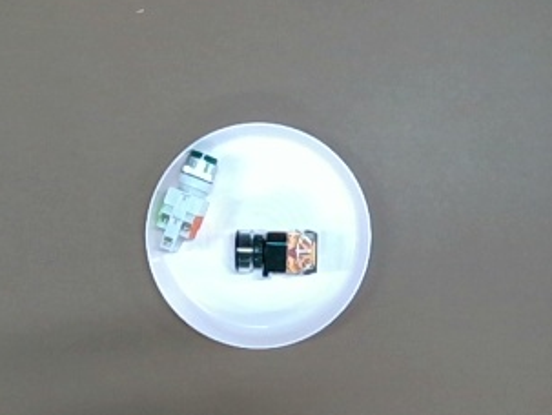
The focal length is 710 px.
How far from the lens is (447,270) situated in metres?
0.58

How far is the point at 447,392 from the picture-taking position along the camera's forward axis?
581 mm

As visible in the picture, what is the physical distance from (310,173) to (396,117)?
0.276 ft

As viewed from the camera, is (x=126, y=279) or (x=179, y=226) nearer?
(x=179, y=226)

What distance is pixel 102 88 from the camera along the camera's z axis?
0.60 m

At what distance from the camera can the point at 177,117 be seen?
596 mm

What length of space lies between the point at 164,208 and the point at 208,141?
0.219 feet

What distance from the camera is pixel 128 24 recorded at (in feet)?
1.96

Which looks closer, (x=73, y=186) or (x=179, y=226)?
(x=179, y=226)

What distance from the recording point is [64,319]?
59.7 cm

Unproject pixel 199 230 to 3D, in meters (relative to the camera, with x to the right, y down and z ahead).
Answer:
(-0.064, 0.020, 0.592)

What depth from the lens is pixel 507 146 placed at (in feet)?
1.91

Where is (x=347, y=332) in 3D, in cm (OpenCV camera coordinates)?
(5.9, 10.5, 58.6)

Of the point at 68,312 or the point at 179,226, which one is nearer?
the point at 179,226

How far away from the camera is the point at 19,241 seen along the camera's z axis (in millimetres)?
600

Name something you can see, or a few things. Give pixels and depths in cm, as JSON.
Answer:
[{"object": "switch", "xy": [277, 250], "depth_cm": 56.1}]

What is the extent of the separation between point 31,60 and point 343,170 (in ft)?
0.91

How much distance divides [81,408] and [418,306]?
301 millimetres
